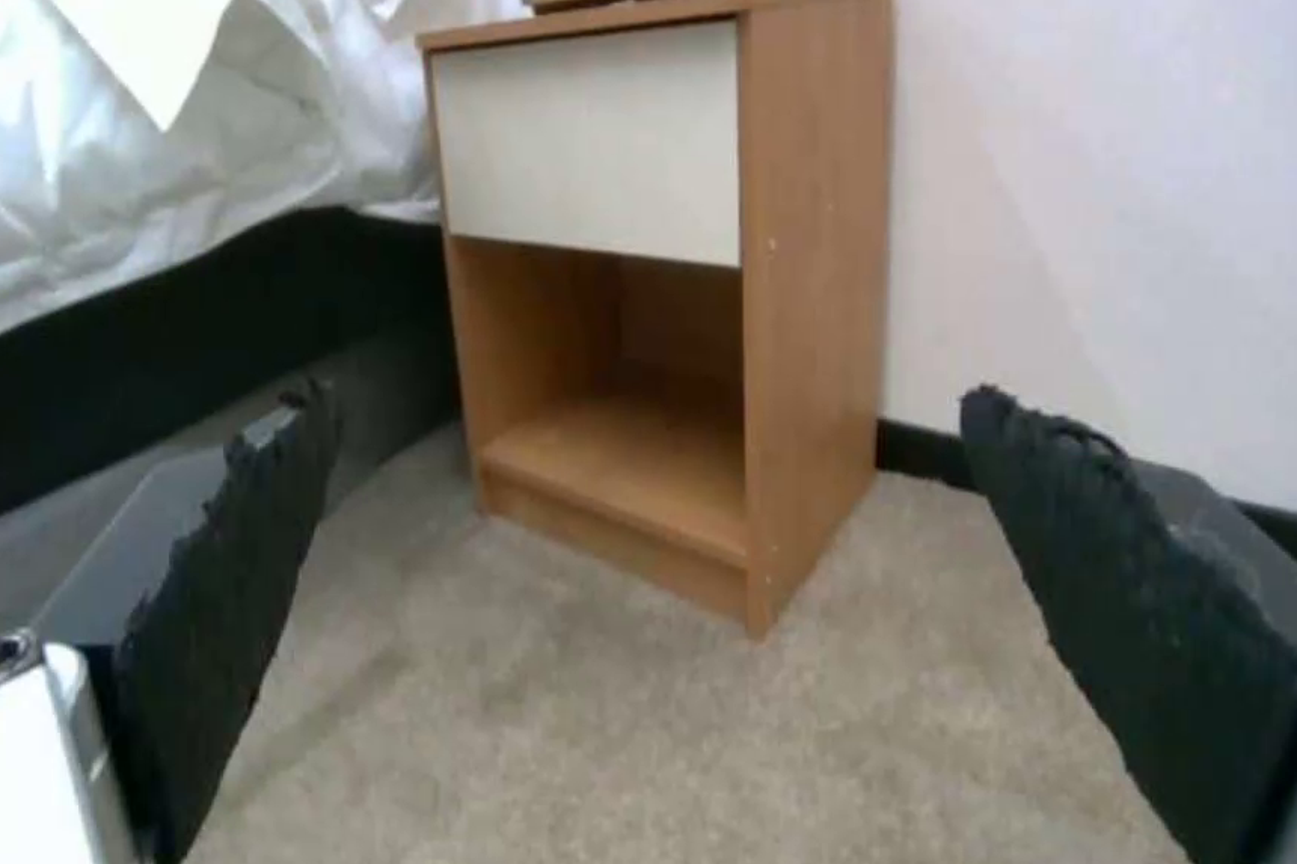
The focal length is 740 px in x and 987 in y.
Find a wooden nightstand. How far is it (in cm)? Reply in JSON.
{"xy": [662, 168], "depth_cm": 63.4}
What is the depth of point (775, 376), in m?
0.661
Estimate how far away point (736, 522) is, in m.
0.737
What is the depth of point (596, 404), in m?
1.003
